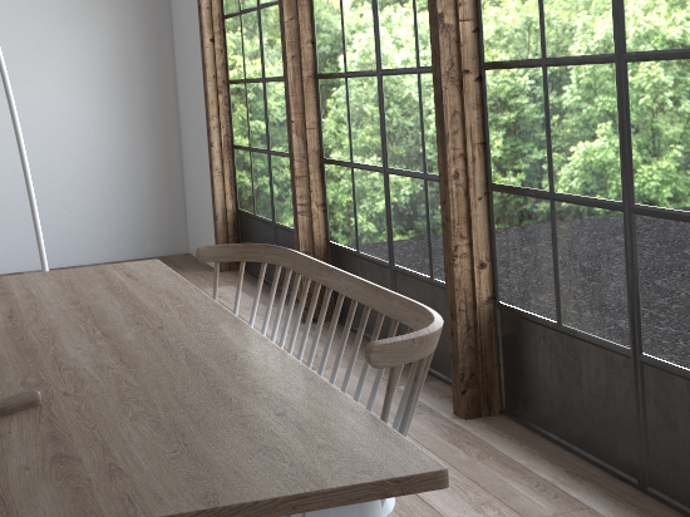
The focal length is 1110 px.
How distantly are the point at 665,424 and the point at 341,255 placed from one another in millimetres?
2525

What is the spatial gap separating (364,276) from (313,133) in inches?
32.7

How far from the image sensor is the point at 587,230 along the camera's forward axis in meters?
3.55

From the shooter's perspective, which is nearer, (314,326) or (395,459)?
(395,459)

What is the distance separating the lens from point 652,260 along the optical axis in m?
3.27

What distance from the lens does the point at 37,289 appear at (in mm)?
3050

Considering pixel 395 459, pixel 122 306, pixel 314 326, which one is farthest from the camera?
pixel 314 326

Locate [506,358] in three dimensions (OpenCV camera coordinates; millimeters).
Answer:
(570, 350, 4162)

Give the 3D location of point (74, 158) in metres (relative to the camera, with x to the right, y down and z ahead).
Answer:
(-1.98, -0.72, 7.95)

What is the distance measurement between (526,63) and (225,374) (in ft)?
6.66

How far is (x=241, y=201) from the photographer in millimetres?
7334

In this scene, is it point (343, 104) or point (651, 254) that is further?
point (343, 104)

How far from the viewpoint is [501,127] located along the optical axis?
3.96 meters

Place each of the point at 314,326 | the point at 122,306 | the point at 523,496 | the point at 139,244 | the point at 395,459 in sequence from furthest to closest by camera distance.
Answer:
the point at 139,244 → the point at 314,326 → the point at 523,496 → the point at 122,306 → the point at 395,459

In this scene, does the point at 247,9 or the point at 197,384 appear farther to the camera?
the point at 247,9

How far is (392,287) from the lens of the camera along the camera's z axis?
200 inches

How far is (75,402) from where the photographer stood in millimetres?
1950

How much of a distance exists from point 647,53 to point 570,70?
396mm

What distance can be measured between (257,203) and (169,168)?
150cm

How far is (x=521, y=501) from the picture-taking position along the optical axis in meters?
3.44

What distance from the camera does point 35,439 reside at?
175 cm

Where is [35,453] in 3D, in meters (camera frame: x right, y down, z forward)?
(-0.47, 0.30, 1.69)

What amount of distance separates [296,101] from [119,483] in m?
4.26
